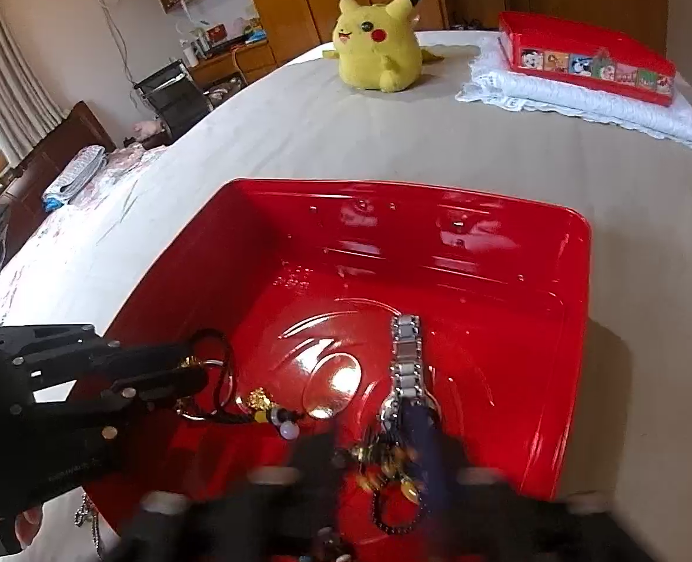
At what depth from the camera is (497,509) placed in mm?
60

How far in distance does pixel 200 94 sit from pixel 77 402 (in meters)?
2.311

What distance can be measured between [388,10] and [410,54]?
74 millimetres

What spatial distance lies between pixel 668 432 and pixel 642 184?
0.760 feet

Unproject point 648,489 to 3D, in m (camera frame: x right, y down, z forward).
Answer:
(0.146, 0.097, 0.105)

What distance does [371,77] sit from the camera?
0.455 m

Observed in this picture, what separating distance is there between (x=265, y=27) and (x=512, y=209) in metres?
2.367

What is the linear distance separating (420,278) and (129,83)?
10.130 feet

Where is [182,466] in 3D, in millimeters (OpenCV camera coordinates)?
(-107, 114, 190)

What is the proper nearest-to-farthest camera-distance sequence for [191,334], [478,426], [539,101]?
1. [478,426]
2. [191,334]
3. [539,101]

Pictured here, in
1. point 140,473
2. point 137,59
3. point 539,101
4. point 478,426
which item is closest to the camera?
point 478,426

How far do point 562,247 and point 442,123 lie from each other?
0.865 ft

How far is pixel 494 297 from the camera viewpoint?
0.205 meters

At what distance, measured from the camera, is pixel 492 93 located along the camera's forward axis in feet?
1.268

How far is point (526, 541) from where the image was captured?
4.9 centimetres

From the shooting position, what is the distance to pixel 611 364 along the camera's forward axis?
0.154 metres

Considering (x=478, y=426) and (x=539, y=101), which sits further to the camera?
(x=539, y=101)

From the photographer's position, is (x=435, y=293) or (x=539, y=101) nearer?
(x=435, y=293)

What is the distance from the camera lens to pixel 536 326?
0.185 m

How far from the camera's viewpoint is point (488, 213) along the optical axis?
176mm

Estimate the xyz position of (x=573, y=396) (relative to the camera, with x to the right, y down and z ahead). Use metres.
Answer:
(0.073, 0.036, 0.094)

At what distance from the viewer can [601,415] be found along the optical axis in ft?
0.458

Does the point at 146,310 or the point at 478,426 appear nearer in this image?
the point at 478,426
